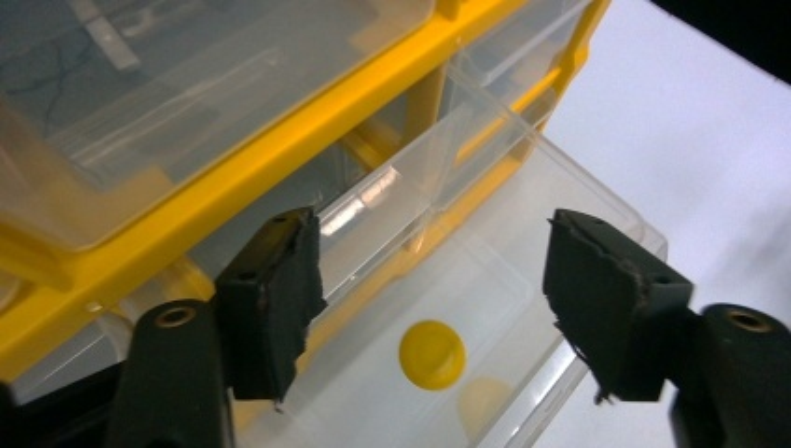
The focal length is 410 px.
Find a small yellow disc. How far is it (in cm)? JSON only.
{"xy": [431, 357], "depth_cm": 16.8}
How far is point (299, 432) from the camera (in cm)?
26.3
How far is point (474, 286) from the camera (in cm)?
31.0
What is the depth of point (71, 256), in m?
0.09
